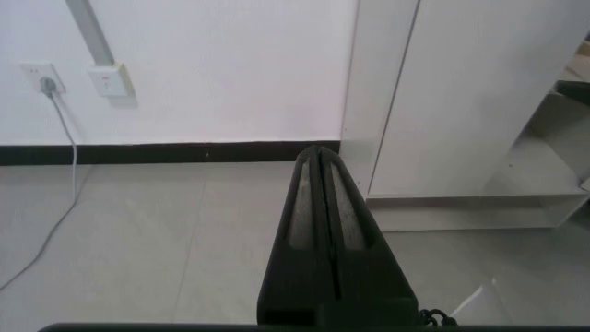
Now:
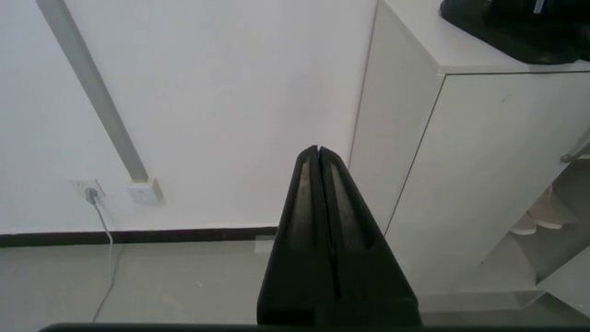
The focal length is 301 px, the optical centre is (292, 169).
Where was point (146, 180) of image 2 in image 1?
[111, 64]
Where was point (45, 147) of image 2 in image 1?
out of view
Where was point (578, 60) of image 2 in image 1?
out of view
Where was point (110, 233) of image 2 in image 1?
[77, 148]
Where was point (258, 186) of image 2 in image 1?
[245, 79]
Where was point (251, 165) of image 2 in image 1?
[236, 45]
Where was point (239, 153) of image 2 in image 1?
[221, 25]
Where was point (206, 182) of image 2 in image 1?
[184, 71]
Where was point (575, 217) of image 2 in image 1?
out of view
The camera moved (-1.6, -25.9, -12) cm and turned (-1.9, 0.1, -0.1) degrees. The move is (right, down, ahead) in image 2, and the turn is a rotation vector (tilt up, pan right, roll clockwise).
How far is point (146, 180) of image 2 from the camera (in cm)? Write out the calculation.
Same point in image 1: (111, 64)
Lens distortion: small
Corrected for the turn = (111, 64) rotated by (1.9, -0.1, 0.1) degrees = (108, 52)
Disparity in y = 52 - 180 = -128 px
Pixels from centre = 52 - 169 = -117 px
Depth = (focal length * move down - pixels from centre * move ahead) / disparity = (301 * (-25.9) - (-117) * (-12)) / (-128) = (-7795.9 - 1404) / (-128) = -9199.9 / (-128) = 71.9 cm
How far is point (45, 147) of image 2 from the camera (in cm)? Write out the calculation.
Same point in image 1: out of view, so can't triangulate
Estimated depth: about 64.6 cm
